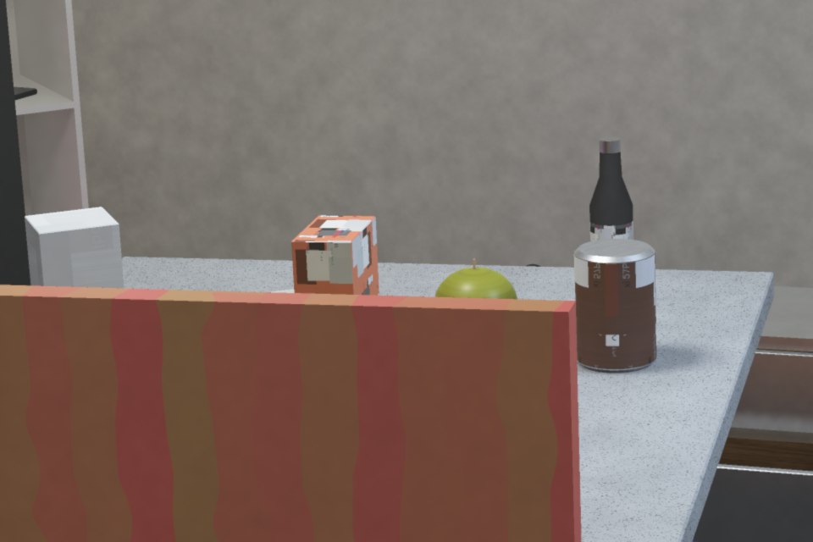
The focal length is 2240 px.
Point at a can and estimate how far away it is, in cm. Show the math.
Pixel: (616, 305)
Opposite edges: (614, 239), (616, 372)
Apparent size = √((616 - 614)² + (372 - 239)²) = 133 px
True size ≈ 12.4 cm
Depth = focal length × true size / apparent size = 2240 × 12.4 / 133 = 208.8 cm
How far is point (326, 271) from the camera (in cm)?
194.3
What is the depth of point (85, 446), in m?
1.21
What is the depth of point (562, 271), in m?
2.39
